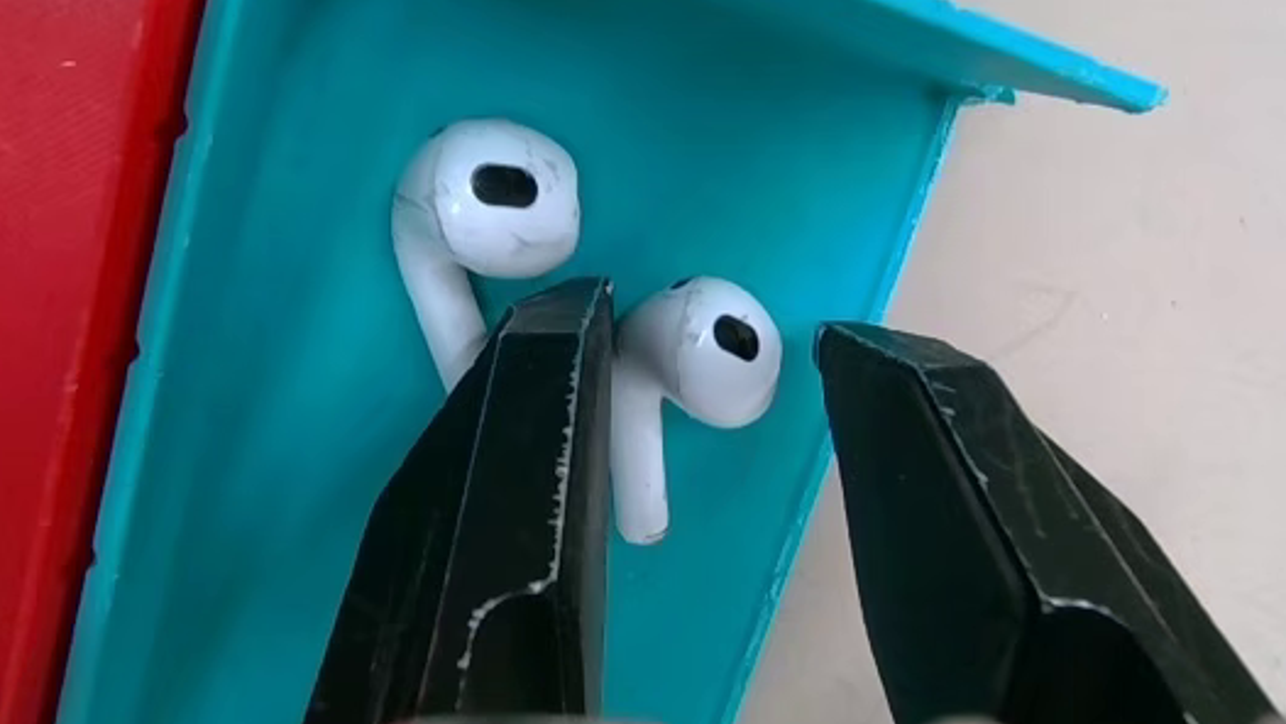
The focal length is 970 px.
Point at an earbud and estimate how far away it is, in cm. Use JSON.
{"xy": [485, 204], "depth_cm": 8.9}
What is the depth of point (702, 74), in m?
0.10
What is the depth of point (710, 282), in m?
0.10
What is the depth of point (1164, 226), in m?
0.13
